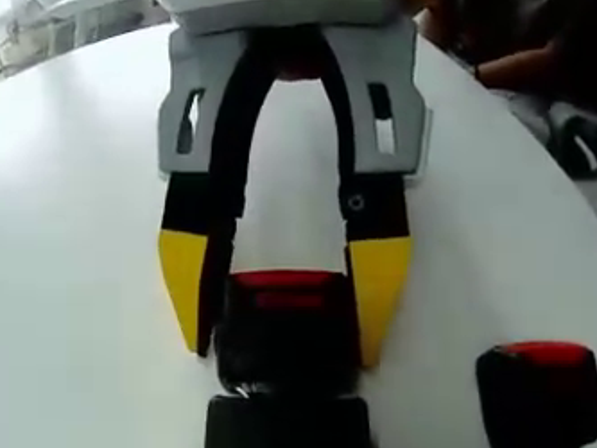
Find the distance between pixel (2, 364) and pixel (207, 400). Report lengths in mm.
About 111 mm.
camera to pixel (332, 60) distance pls
Report lengths in mm.
About 137 mm.
Depth check: which is nearer the camera, pixel (140, 305) or pixel (207, 400)?
Pixel (207, 400).
For this image, determine the depth of pixel (103, 371). Report lengths in mm.
About 135 mm.
Depth to pixel (364, 147), please. Report lengths in mm.
About 126 mm.
